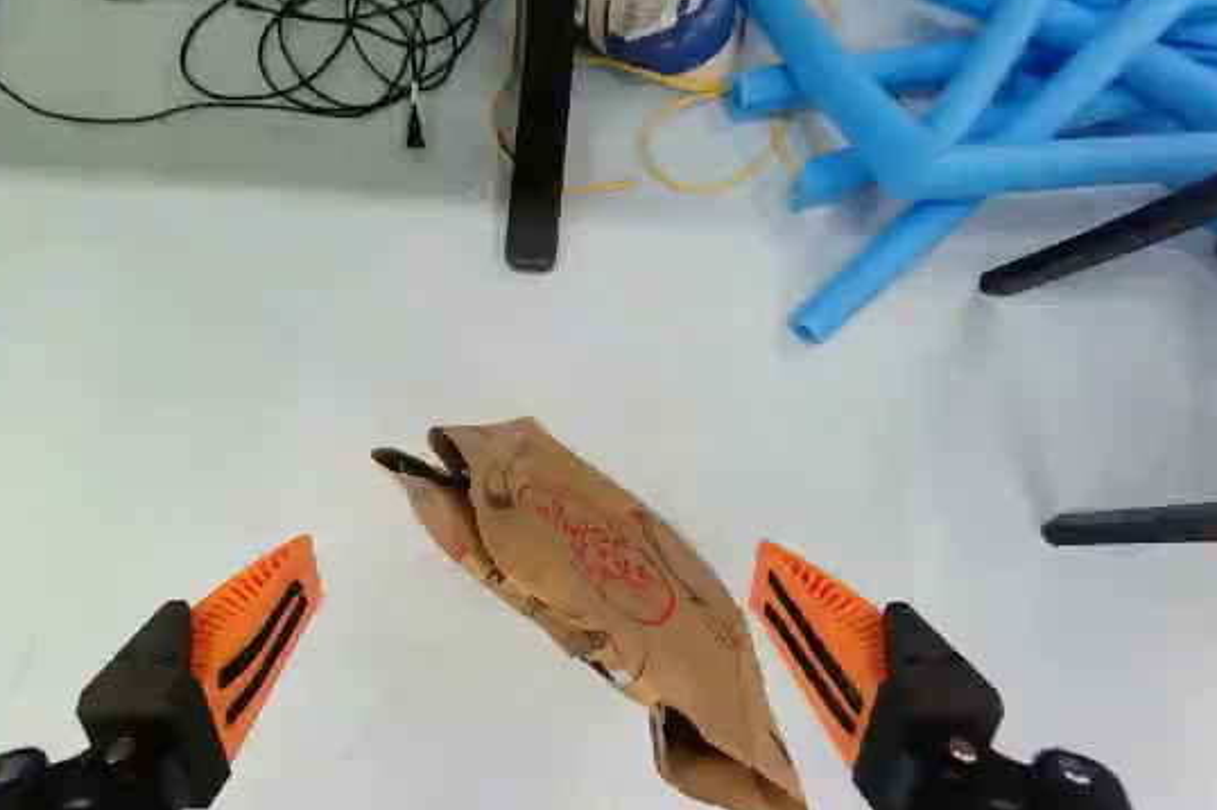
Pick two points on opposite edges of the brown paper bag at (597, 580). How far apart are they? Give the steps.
Actual span ~ 35.2 cm
Opposite edges: (449, 427), (799, 788)
Apparent span = sqrt((799 - 449)**2 + (788 - 427)**2) = 503 px
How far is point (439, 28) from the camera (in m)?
0.777
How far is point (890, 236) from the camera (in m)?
0.683
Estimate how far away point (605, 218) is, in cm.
75.0
